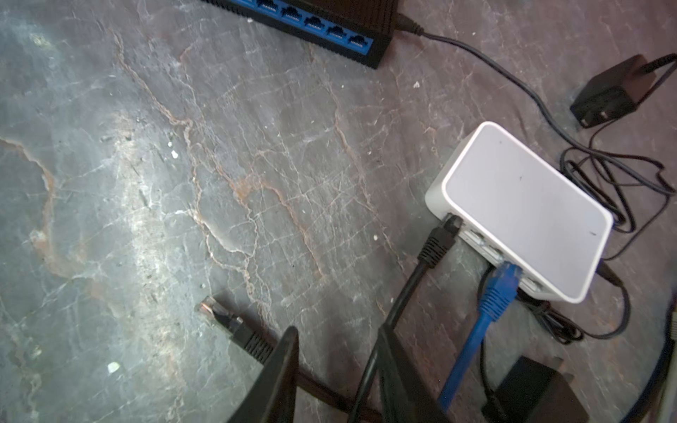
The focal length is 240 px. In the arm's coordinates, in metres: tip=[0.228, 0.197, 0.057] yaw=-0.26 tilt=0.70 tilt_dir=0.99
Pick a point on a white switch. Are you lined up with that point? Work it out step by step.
White switch: at (524, 209)
Going straight down, the gripper lands at: (311, 313)
Gap right in the picture ~ 0.130 m
Gap up in the picture ~ 0.058 m
Picture right, in the arm's axes = (cos(yaw), sin(yaw)) = (cos(-0.26), sin(-0.26)) = (0.966, -0.257)
Picture up, in the arm's axes = (-sin(yaw), cos(yaw)) = (0.257, 0.966)
Move = gap right * picture right + gap up * picture up = 0.130 * (0.966, -0.257) + 0.058 * (0.257, 0.966) = (0.140, 0.023) m
Goal = tip + move = (0.228, 0.197) + (0.140, 0.023) = (0.368, 0.220) m
Distance to move = sqrt(0.140**2 + 0.023**2) = 0.142 m
Lined up (within 0.02 m)? 0.142 >= 0.02, so no
